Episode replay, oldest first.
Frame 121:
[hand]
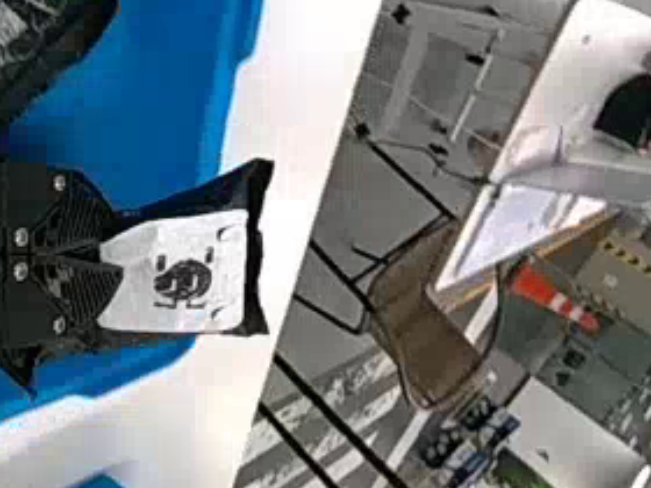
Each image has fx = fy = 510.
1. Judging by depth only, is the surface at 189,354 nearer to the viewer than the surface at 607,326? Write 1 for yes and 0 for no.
1
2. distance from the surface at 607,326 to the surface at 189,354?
About 10362 millimeters.
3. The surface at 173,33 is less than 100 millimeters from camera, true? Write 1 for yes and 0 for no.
0
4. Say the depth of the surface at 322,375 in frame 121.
About 2920 millimeters.
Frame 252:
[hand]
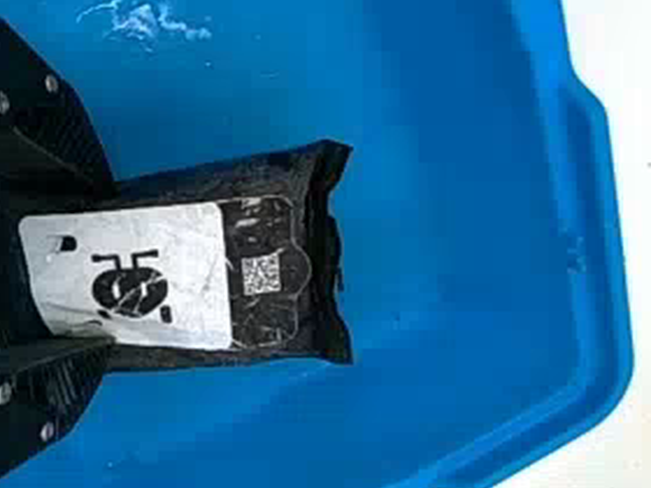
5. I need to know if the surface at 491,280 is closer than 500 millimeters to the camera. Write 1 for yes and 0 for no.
1
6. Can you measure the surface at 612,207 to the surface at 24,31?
About 201 millimeters.
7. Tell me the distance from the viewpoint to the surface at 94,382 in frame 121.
About 293 millimeters.
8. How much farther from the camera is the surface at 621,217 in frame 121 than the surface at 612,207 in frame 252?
7796 millimeters.
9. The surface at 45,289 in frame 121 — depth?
About 148 millimeters.
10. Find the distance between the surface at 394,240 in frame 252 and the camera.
About 231 millimeters.
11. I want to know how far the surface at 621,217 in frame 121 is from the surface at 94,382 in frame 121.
About 8943 millimeters.
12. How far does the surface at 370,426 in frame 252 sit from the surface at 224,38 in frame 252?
About 164 millimeters.
